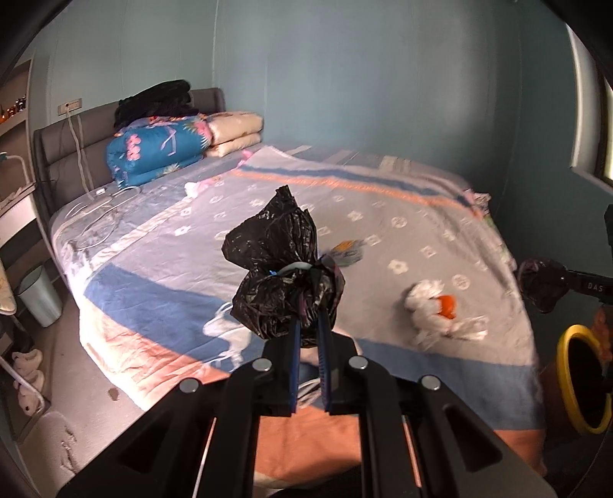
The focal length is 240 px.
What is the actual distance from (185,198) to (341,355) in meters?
0.943

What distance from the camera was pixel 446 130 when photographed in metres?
1.261

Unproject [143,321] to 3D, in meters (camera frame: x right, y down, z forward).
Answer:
(-0.304, 0.115, 0.351)

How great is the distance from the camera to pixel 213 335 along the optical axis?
33.9cm

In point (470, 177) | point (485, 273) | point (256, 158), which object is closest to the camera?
point (485, 273)

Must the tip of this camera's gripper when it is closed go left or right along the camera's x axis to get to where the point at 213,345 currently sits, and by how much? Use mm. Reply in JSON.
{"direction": "left", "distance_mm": 142}

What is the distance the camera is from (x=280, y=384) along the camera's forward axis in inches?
2.73

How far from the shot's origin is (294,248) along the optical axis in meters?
0.143

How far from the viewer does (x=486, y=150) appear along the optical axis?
1.173m

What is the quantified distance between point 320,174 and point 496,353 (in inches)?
33.95

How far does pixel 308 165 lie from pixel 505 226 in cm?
138.8

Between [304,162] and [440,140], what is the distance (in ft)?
3.543

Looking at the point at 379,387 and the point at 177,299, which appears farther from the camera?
the point at 177,299

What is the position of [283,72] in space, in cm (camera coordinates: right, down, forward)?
(-19.3, -158.0, 152.0)

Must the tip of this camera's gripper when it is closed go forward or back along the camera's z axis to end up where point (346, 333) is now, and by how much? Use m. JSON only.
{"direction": "forward", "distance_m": 0.232}

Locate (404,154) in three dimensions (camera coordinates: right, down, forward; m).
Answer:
(0.726, -0.783, 1.525)

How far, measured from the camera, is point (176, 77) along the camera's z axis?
142.4cm

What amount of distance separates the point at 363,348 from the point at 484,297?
0.325 metres

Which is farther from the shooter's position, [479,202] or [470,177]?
[470,177]

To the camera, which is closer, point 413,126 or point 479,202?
point 479,202

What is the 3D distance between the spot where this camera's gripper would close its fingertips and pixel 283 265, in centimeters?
3.5

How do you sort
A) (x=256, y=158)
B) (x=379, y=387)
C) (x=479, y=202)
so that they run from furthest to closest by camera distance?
(x=256, y=158) → (x=479, y=202) → (x=379, y=387)

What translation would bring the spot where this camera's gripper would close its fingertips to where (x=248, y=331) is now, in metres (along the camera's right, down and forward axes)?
(-0.093, 0.079, 0.225)

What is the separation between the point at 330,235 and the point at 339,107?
146.1cm

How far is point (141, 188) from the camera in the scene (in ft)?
3.373

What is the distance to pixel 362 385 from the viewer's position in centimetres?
6.8

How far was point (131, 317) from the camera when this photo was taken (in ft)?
1.169
